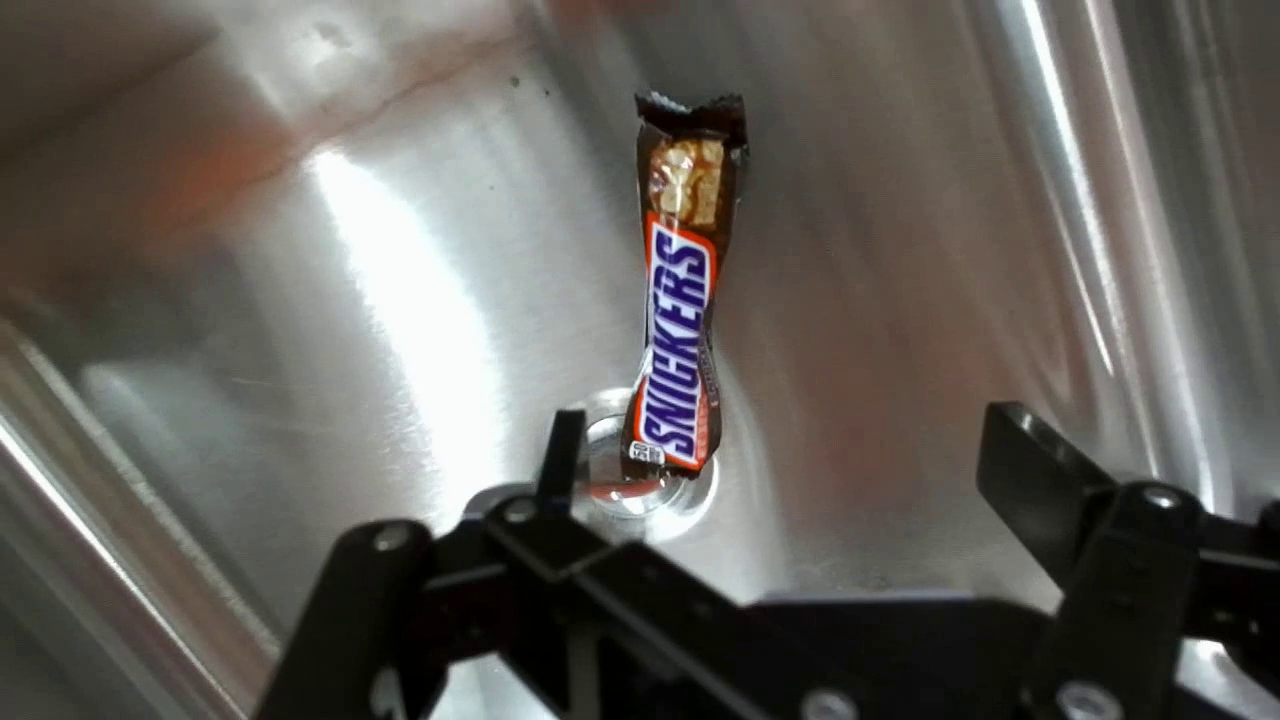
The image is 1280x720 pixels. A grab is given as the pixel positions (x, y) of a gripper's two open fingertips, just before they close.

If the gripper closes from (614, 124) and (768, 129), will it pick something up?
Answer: No

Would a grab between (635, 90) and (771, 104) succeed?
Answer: No

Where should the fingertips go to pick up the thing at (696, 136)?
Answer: [[609, 337], [751, 352]]

